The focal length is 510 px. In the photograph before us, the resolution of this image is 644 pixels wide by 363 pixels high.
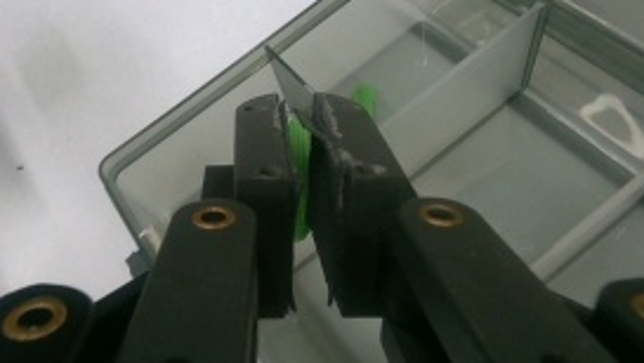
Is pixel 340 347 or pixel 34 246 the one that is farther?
pixel 34 246

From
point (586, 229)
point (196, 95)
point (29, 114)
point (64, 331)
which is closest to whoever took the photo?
point (64, 331)

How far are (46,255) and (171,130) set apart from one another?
0.080m

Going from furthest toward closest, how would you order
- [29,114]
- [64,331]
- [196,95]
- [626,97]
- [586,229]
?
[29,114] > [626,97] > [196,95] > [586,229] > [64,331]

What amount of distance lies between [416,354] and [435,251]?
17 mm

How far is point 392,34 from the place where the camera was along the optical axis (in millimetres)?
195

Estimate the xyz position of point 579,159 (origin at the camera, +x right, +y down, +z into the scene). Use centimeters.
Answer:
(7.7, -0.7, 16.6)

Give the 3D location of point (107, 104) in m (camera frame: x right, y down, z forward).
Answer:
(-0.094, -0.033, 0.213)

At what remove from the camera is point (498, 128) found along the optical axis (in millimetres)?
175

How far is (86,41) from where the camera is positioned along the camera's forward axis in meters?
0.232

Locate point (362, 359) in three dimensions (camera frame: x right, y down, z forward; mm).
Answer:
(11, 51, 153)

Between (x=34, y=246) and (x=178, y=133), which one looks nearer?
(x=178, y=133)

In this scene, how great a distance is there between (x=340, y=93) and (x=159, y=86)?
7.9 cm

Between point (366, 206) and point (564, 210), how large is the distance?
103 mm

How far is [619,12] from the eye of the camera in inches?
7.21

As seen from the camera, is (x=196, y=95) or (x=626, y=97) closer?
(x=196, y=95)

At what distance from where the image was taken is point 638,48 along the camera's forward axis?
135 millimetres

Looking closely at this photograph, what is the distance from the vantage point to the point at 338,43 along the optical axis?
6.97 inches

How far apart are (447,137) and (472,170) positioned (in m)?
0.013

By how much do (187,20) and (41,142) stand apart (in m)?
0.085

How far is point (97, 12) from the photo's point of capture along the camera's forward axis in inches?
9.40

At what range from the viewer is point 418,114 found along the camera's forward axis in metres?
0.143

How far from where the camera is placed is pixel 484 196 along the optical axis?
16.7cm
